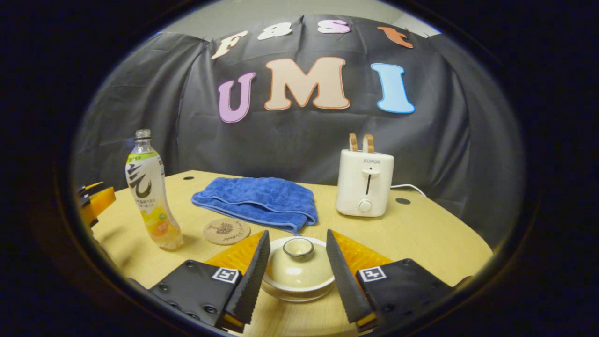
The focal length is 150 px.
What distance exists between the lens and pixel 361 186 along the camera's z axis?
0.348 metres

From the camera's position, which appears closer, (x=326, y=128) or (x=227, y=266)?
(x=227, y=266)

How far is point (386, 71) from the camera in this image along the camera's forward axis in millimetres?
477

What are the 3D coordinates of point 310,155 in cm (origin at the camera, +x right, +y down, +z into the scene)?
(4.9, -8.2, 67.8)

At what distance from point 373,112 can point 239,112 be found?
661mm

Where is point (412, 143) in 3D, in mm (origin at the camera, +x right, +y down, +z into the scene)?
(521, -146, 535)

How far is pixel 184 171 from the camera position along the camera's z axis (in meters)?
0.732

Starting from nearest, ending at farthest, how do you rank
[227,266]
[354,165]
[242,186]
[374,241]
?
[227,266], [374,241], [354,165], [242,186]

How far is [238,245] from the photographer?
105 mm

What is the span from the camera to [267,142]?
0.698m

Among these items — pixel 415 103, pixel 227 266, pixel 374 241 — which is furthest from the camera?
pixel 415 103

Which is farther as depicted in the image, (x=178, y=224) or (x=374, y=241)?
(x=374, y=241)

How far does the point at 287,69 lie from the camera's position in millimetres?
559

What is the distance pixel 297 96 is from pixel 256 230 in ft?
2.016

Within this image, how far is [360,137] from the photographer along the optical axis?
613 millimetres

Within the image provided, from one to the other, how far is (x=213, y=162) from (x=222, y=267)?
0.884 m

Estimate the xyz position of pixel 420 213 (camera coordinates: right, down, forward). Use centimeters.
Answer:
(38.8, 15.3, 34.6)

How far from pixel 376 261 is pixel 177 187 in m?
0.668

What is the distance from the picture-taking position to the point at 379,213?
348 mm

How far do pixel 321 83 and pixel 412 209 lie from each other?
2.245ft

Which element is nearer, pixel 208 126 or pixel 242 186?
pixel 242 186

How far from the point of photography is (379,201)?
1.120 ft

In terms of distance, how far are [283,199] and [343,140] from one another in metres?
0.423
